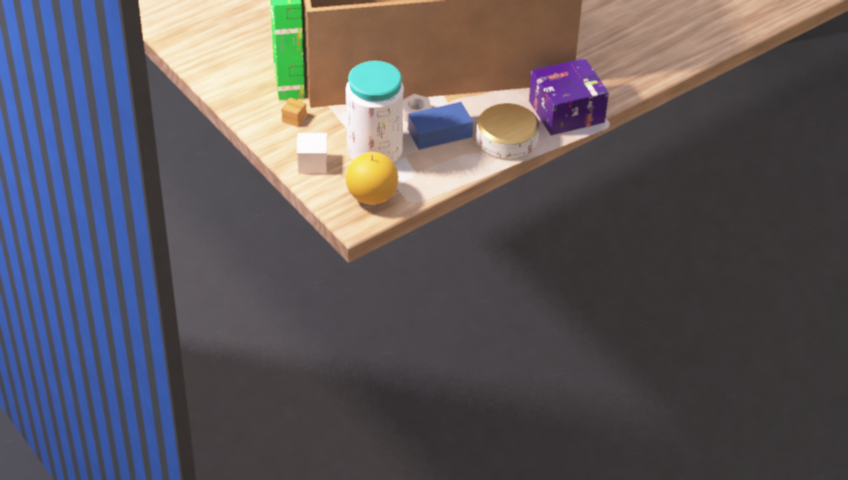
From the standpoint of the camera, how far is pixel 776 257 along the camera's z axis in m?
3.386

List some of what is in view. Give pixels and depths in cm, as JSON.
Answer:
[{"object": "block", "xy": [440, 125], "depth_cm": 233.4}]

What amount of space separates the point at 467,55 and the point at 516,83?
0.095 metres

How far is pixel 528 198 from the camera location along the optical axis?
348.9cm

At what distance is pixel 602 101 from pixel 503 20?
0.581 ft

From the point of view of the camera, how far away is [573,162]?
3.569 metres

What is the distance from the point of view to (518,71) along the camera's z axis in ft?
7.921

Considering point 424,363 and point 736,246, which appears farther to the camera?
point 736,246

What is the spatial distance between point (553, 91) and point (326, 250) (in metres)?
1.113

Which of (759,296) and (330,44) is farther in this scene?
(759,296)

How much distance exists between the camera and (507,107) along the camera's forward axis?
2.355 meters

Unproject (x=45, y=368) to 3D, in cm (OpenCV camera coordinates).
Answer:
(-59.1, 20.1, 265.8)

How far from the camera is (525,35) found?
7.775 feet

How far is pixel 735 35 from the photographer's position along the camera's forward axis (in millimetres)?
2537

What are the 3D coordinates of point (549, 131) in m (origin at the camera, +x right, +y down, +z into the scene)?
(0.175, -0.151, 2.368)

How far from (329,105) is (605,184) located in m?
1.235

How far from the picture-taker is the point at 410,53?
2359 millimetres

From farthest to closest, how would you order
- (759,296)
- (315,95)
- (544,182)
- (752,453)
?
(544,182)
(759,296)
(752,453)
(315,95)
